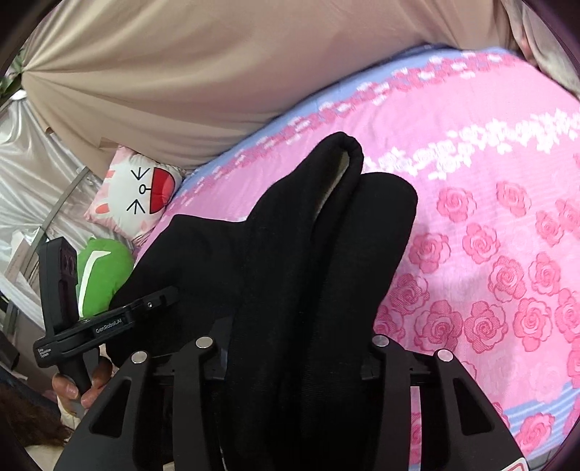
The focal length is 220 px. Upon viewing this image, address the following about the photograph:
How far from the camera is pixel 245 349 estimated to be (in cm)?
7.4

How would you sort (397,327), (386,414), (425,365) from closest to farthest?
1. (386,414)
2. (425,365)
3. (397,327)

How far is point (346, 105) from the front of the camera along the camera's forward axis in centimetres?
38.4

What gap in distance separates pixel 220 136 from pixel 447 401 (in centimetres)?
76.6

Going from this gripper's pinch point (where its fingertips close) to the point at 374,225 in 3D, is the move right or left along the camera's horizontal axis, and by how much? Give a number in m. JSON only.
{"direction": "right", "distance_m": 0.036}

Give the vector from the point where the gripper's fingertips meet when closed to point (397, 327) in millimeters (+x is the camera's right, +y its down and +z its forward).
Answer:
(70, 20, 2)

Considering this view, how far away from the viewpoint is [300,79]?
430 millimetres

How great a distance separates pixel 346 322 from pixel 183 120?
736 millimetres

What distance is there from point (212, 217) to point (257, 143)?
0.851ft

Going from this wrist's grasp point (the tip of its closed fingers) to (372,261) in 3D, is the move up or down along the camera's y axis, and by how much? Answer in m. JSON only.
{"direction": "up", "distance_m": 0.029}

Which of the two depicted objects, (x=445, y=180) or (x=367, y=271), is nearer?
(x=367, y=271)

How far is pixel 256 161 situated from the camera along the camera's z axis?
477 mm

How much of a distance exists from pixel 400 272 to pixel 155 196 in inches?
35.65

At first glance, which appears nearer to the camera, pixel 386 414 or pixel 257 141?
pixel 386 414

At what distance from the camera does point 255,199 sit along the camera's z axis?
1.189ft

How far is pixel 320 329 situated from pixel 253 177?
0.392m

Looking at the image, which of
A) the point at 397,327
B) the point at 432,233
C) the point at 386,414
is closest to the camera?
the point at 386,414

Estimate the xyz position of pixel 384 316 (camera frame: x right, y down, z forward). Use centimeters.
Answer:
(6.5, 5.0, 14.1)

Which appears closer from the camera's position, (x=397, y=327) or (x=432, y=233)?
(x=397, y=327)

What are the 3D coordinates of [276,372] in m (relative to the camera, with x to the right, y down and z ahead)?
(-0.005, 0.045, 0.069)

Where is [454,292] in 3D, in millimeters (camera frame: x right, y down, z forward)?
(109, 32, 119)

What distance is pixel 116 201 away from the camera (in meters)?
0.688

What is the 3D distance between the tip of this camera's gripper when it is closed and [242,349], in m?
0.059

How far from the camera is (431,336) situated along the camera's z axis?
0.373 ft

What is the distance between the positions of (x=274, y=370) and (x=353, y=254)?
54 millimetres

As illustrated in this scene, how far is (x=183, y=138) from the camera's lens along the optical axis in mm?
641

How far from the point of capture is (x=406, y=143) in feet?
0.732
